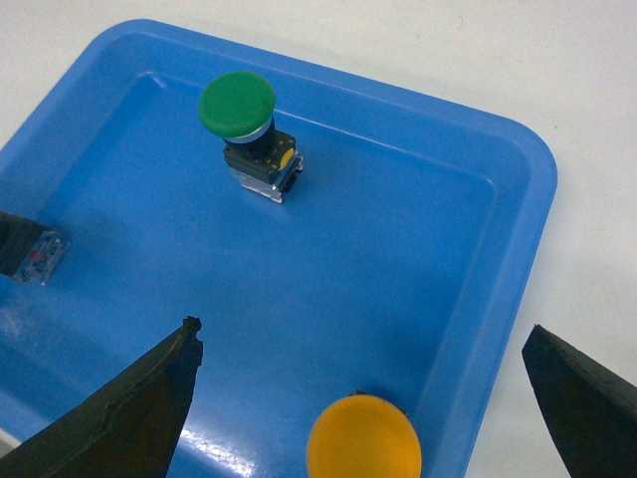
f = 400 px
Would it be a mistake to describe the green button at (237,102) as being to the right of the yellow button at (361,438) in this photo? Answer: yes
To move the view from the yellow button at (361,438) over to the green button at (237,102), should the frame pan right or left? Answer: left
